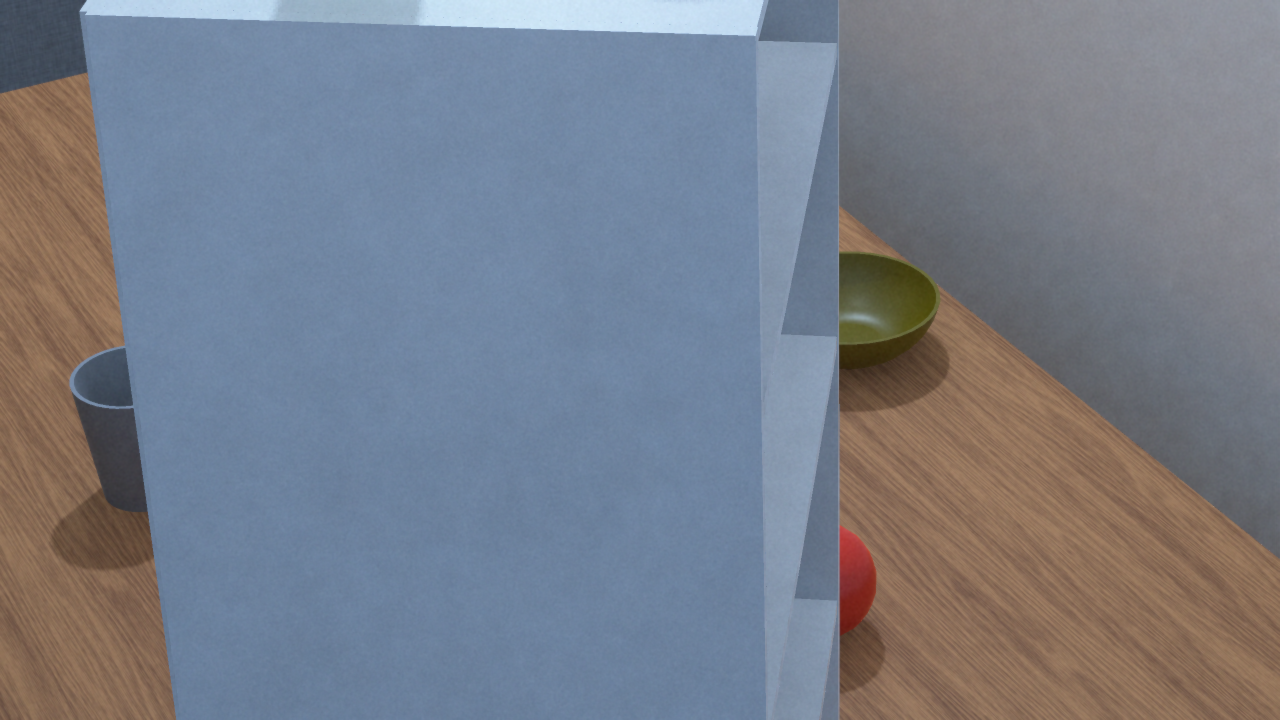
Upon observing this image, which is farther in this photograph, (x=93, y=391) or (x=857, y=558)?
(x=93, y=391)

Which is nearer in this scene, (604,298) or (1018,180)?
(604,298)

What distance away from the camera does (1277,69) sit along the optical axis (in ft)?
6.958

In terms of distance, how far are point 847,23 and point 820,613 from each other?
40.15 inches

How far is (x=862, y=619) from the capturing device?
198.8 centimetres

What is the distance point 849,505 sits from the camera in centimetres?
212.7

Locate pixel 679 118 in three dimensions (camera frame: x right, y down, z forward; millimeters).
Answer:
(15, -92, 1201)

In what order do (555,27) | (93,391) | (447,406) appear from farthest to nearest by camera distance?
(93,391) → (447,406) → (555,27)

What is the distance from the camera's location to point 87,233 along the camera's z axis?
248.8cm

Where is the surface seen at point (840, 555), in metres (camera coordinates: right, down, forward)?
(0.124, 0.121, 1.963)

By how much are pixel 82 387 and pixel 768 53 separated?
29.67 inches

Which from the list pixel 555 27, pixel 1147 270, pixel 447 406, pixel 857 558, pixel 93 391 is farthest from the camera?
pixel 1147 270

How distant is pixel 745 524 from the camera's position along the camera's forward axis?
1.294 meters

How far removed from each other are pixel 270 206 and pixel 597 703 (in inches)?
10.45

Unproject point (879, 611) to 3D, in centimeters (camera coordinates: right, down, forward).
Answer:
(15.3, 16.1, 202.3)

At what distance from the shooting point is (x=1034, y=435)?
2194 millimetres

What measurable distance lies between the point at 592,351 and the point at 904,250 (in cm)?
143.0

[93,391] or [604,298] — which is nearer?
[604,298]

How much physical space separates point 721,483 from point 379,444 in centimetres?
14.1

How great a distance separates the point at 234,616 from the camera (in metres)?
1.356

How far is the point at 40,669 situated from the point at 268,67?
875mm

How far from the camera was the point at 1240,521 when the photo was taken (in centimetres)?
231.2

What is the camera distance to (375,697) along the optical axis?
1.368 meters
